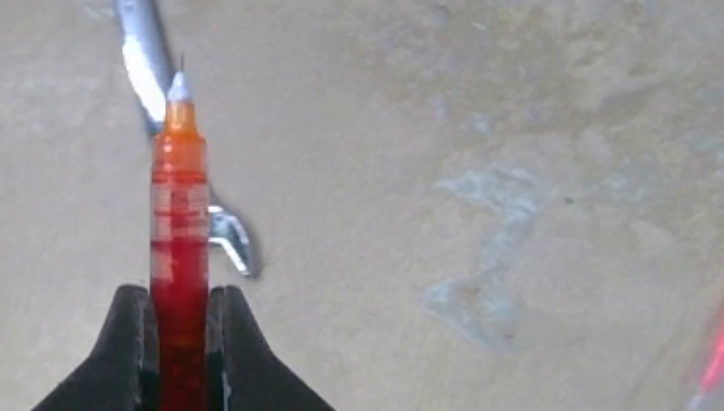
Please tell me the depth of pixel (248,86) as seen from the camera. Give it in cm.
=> 30.0 cm
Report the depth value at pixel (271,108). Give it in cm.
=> 29.8 cm
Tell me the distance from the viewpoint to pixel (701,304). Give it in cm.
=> 27.5 cm
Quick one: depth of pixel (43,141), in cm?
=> 30.4 cm
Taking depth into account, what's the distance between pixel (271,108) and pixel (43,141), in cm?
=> 8.8 cm
